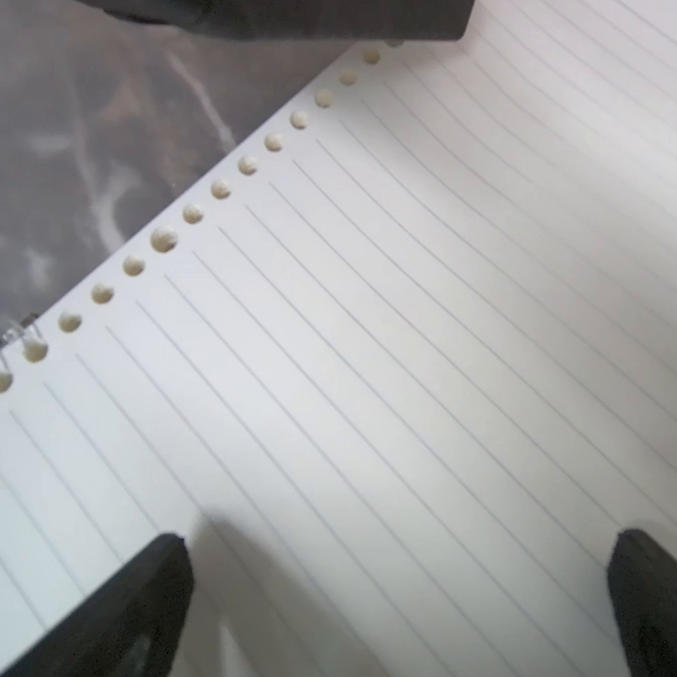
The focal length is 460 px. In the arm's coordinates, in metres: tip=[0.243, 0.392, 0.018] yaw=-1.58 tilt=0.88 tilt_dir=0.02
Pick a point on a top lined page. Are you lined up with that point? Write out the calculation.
Top lined page: at (569, 287)
Spot straight below the gripper: (402, 554)
Error right in the image ≈ 0.044 m
Error up in the image ≈ 0.059 m
Image right, in the arm's axes = (cos(yaw), sin(yaw)) = (cos(-1.58), sin(-1.58)) = (-0.009, -1.000)
Image up, in the arm's axes = (-sin(yaw), cos(yaw)) = (1.000, -0.009)
Move = error right · image right + error up · image up = 0.044 · (-0.009, -1.000) + 0.059 · (1.000, -0.009) = (0.059, -0.045) m
Target = tip + move = (0.243, 0.392) + (0.059, -0.045) = (0.302, 0.347) m
Length of the move = √(0.059² + (-0.045)²) = 0.074 m
Lined up (within 0.02 m)? 0.074 ≥ 0.02, so no
